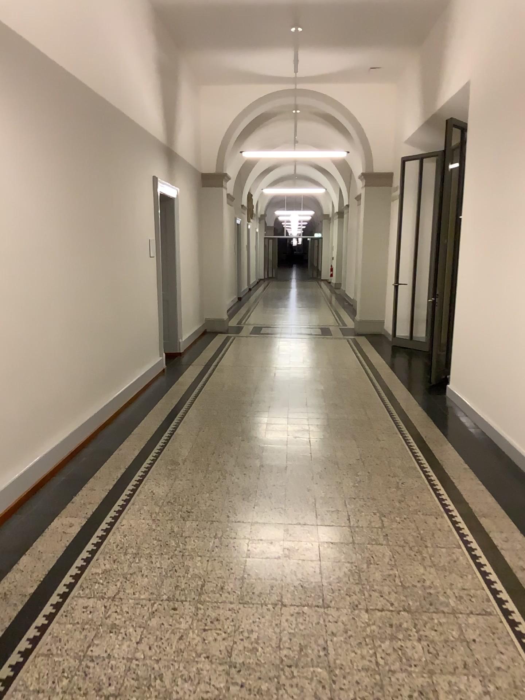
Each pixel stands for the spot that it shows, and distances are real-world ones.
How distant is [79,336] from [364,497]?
256 centimetres

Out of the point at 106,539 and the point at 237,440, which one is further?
the point at 237,440

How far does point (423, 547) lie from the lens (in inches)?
130

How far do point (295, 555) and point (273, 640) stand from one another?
72 cm

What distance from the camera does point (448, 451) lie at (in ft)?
15.3

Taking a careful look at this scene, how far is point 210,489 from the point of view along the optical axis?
13.3ft

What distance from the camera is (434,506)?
3.86m

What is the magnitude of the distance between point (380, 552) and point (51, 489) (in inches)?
90.4

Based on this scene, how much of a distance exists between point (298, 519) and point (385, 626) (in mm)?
1091

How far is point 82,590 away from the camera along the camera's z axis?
9.30ft

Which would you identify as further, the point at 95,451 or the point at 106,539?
the point at 95,451

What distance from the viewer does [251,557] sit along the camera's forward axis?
10.4ft

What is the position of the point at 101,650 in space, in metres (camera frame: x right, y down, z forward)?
(-0.67, 1.28, 2.42)

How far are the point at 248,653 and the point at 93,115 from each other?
4.38m

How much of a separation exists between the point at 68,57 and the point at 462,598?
4.53 meters

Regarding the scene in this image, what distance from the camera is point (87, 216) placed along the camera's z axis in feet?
16.0

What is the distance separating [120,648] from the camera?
2432 millimetres

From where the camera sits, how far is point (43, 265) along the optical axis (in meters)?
4.04

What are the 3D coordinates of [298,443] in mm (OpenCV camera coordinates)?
(312, 858, 4945)

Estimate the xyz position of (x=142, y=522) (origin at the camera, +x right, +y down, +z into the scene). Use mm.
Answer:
(-729, 1101, 3551)
